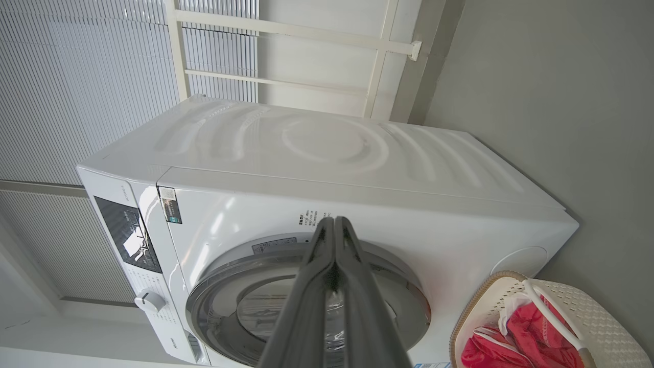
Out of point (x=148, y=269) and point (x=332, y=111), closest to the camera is point (x=148, y=269).
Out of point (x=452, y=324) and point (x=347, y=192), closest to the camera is point (x=347, y=192).
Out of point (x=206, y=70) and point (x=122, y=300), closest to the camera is point (x=206, y=70).
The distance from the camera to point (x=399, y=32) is 111 centimeters.
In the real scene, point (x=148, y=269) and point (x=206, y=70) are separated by 96 centimeters, point to point.
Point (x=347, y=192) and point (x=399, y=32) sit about 104 centimeters from each other.
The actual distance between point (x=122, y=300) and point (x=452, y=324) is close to 239 centimeters.
